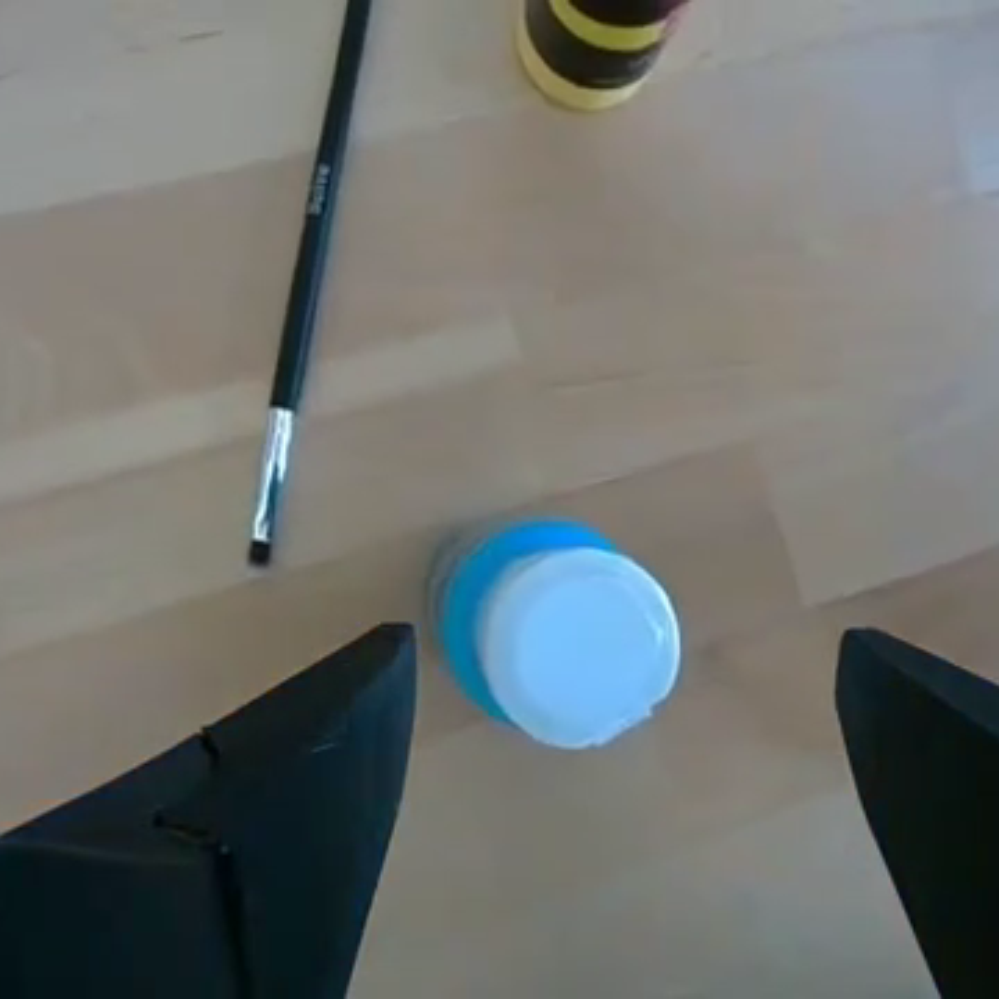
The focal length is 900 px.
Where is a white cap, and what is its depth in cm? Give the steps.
Pixel: (578, 628)
Edge pixels: (481, 649), (678, 649)
Apparent size = 678 - 481 = 197 px
Actual size ≈ 2.7 cm
Depth = focal length × actual size / apparent size = 900 × 2.7 / 197 = 12.3 cm
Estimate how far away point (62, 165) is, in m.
0.199
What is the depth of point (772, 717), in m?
0.232
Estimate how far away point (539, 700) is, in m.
0.120
